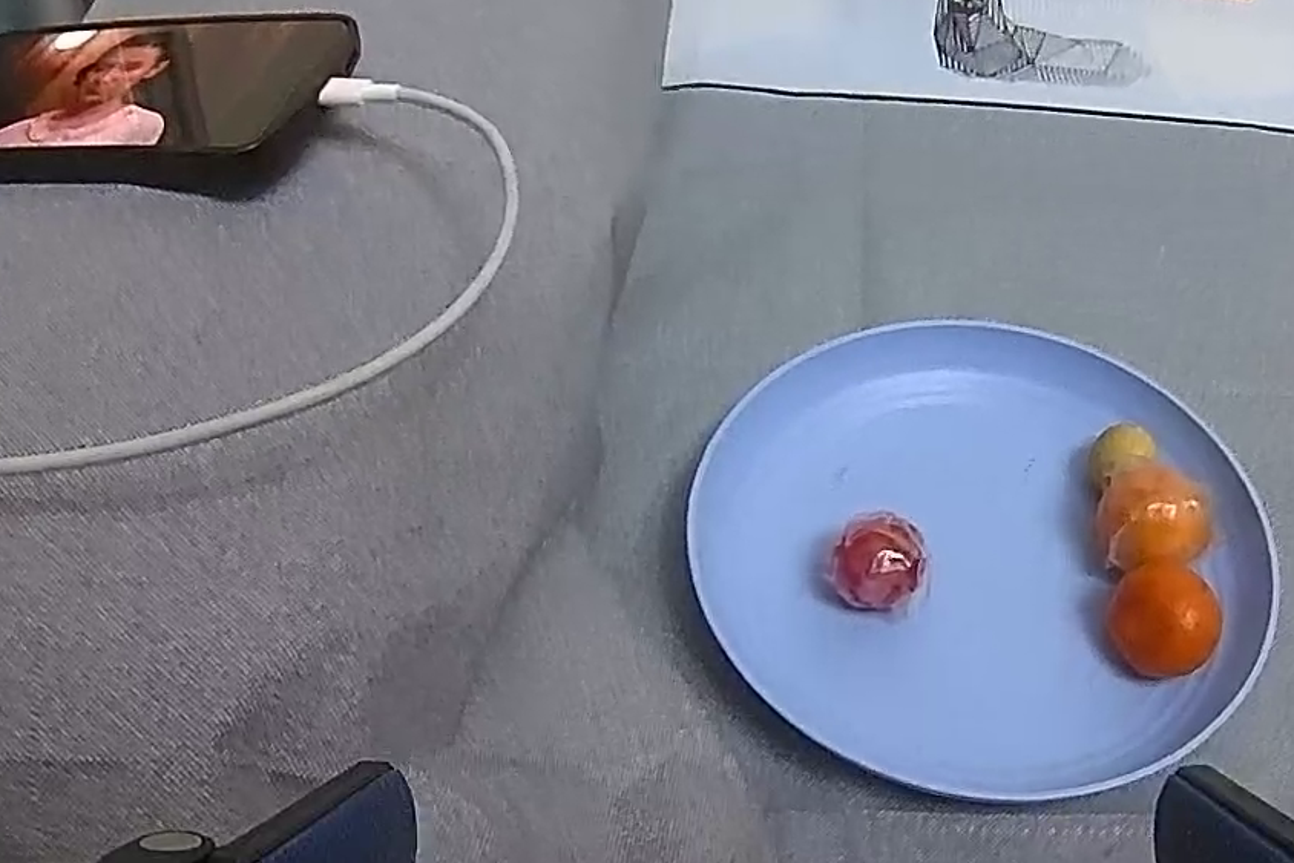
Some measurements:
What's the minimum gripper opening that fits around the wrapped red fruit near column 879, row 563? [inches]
1.2 in

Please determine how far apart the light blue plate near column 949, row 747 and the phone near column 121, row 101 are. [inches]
12.7 in

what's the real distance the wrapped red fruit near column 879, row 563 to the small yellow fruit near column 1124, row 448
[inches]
4.2 in

